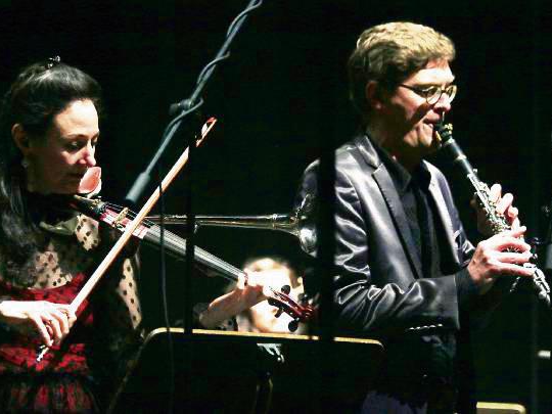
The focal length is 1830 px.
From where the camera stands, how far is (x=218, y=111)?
7.53m

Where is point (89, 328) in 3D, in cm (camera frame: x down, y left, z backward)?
(35, 54, -531)

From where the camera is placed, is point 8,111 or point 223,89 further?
point 223,89

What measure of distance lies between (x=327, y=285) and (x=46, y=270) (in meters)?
1.77

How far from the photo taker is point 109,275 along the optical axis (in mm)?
5400

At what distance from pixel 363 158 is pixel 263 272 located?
176 centimetres

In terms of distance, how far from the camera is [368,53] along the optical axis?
17.9ft

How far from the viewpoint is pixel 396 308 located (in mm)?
4795

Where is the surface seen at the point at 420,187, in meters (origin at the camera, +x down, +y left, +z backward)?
(-0.06, -0.44, -5.57)

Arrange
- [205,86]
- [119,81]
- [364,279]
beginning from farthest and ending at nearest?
[119,81] → [364,279] → [205,86]

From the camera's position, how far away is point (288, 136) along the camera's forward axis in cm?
757

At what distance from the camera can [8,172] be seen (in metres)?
5.33

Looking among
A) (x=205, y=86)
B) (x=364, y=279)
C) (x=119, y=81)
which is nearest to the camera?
(x=205, y=86)

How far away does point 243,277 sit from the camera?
16.5 feet

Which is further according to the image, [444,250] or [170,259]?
[170,259]

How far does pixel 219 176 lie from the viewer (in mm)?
7534

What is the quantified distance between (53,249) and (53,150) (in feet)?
1.00

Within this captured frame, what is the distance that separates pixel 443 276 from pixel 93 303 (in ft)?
3.38

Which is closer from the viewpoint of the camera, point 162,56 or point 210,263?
point 210,263

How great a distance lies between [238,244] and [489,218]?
2279 millimetres

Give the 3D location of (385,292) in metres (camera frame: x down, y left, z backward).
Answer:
(0.23, -0.29, -4.85)

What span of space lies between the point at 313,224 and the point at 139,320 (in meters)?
0.64

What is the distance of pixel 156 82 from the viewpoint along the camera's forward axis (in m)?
7.42
